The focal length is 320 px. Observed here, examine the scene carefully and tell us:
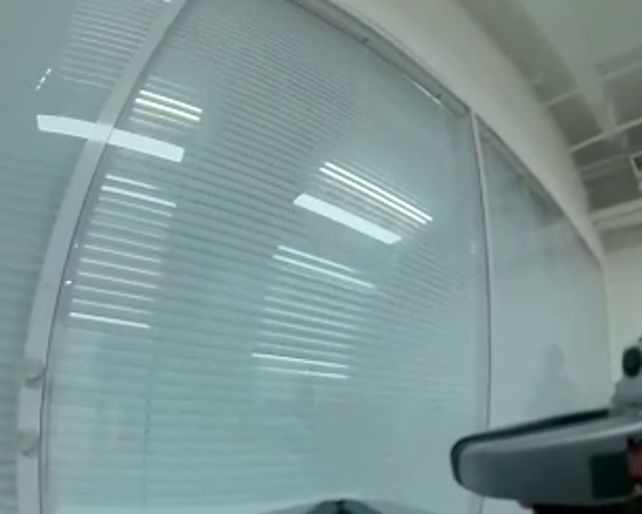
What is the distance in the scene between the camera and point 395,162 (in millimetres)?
1044

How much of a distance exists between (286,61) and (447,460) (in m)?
1.30

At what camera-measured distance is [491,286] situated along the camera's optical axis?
1.18 m

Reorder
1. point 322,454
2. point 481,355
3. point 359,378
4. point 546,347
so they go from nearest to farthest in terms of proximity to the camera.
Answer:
point 322,454, point 359,378, point 481,355, point 546,347

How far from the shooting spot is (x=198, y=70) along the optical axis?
0.74 m

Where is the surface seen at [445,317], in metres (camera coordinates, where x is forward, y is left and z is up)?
(0.964, -0.401, -0.182)

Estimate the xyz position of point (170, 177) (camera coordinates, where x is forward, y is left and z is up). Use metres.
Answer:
(0.623, 0.298, 0.171)

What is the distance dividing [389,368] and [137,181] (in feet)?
2.36

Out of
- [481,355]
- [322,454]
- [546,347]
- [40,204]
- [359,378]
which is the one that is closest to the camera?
[40,204]

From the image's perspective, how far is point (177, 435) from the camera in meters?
0.46

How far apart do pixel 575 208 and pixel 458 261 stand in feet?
6.91

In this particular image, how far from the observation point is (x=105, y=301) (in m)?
0.48

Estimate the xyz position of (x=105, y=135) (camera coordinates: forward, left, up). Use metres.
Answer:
(0.572, 0.416, 0.263)

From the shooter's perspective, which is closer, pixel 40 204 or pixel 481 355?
pixel 40 204

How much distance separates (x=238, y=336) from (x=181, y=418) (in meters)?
0.19

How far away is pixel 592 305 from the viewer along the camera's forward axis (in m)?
2.10

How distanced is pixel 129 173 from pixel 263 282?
0.34 meters

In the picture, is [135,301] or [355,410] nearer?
[135,301]

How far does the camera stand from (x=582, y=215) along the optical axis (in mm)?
2422

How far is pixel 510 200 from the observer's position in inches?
59.68

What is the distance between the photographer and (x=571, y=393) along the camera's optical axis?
1508 millimetres

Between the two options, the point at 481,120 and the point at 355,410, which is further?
the point at 481,120

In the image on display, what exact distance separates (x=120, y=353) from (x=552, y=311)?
194.4 cm
